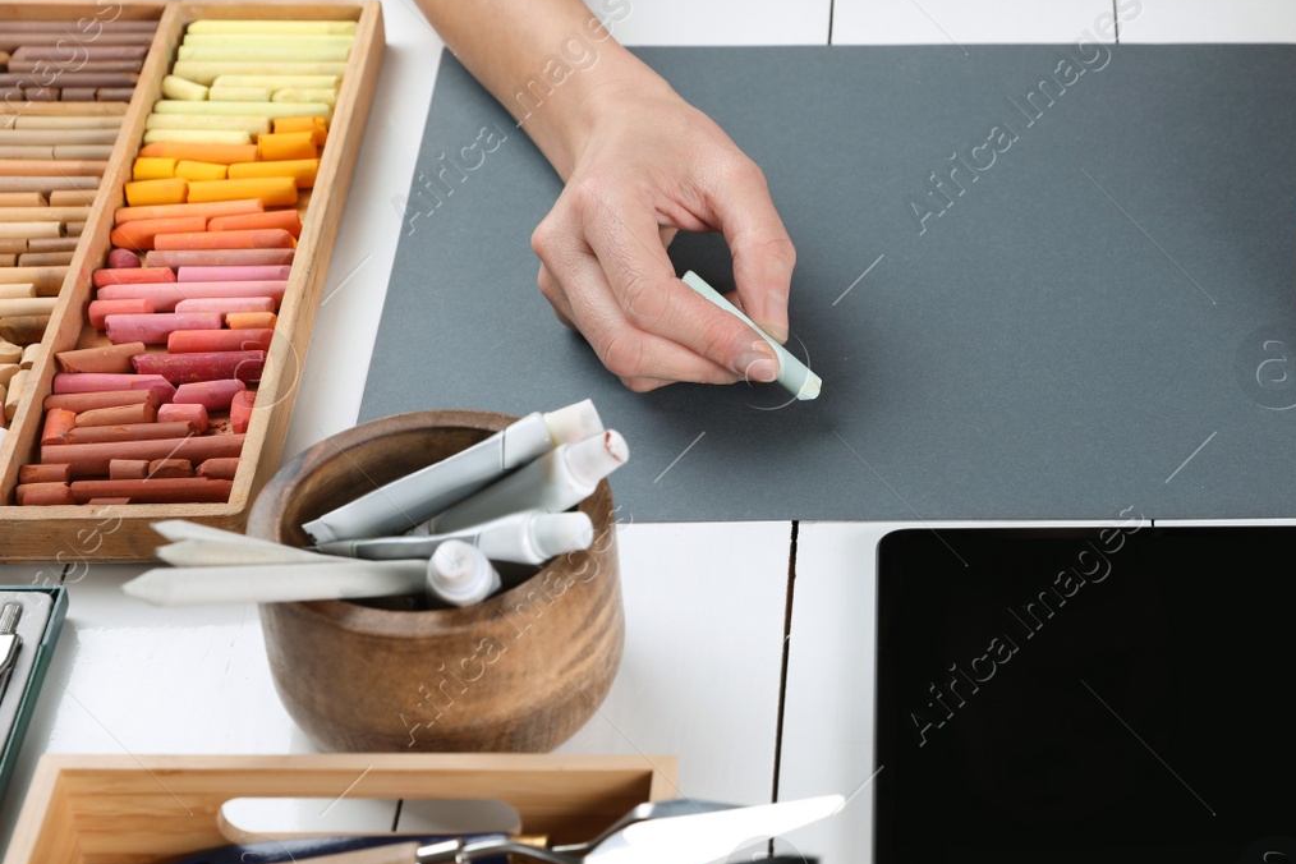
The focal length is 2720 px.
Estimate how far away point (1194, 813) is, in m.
0.729
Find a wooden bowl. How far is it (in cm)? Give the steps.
Location: (424, 643)
Opposite edges: (252, 513), (596, 708)
Apparent size = √((596 - 252)² + (708 - 513)²) = 395 px
Real size ≈ 10.2 cm
Depth = focal length × real size / apparent size = 2720 × 10.2 / 395 = 70.2 cm
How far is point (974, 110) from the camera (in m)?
0.988
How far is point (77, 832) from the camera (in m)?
0.687
